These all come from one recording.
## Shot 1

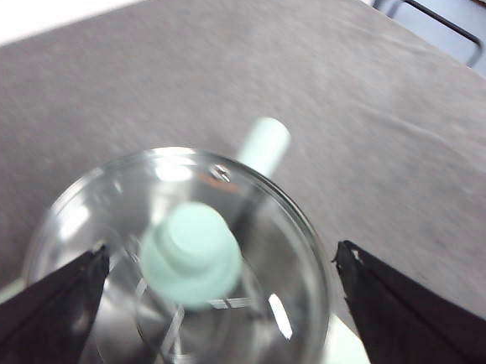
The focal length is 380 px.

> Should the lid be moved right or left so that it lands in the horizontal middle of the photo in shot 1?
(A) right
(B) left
A
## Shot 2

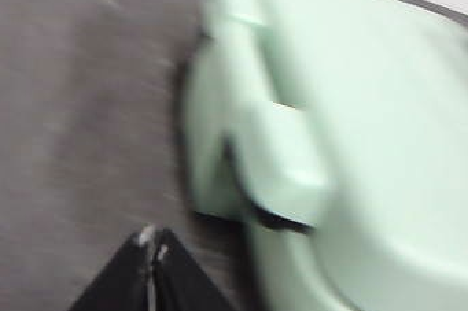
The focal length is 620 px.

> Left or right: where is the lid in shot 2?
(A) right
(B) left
A
